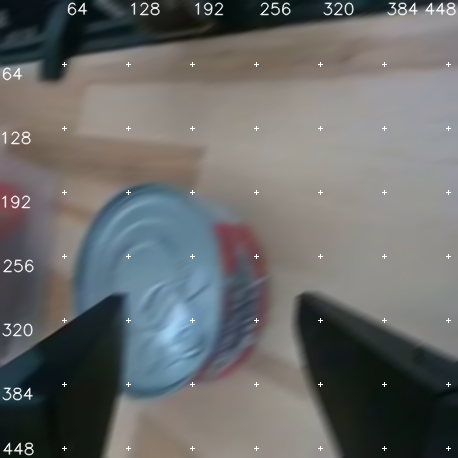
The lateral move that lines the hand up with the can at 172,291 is 1.4 centimetres to the left.
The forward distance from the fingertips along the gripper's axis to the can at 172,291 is 4.8 centimetres.
